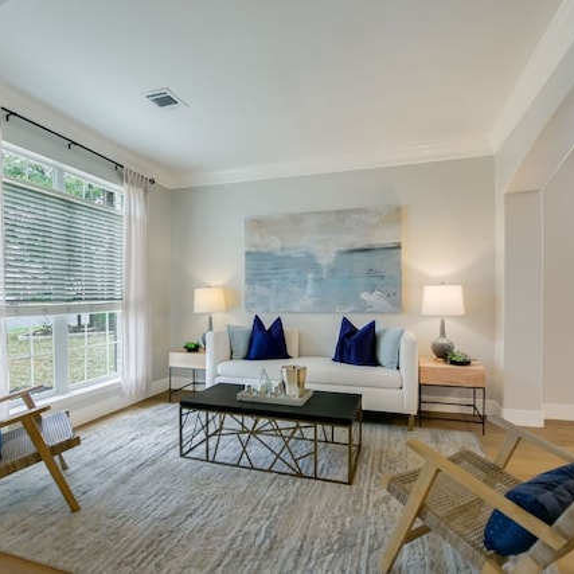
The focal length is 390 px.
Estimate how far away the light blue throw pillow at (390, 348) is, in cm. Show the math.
Edges: (392, 327), (386, 368)
Real size ≈ 40.0 cm
Apparent size = √((392 − 386)² + (368 − 327)²) = 41 px
Distance from the camera = focal length × real size / apparent size = 390 × 40.0 / 41 = 380.5 cm
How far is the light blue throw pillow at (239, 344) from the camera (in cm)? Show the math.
Edges: (239, 325), (239, 359)
Real size ≈ 38.4 cm
Apparent size = 359 − 325 = 34 px
Distance from the camera = focal length × real size / apparent size = 390 × 38.4 / 34 = 440.5 cm
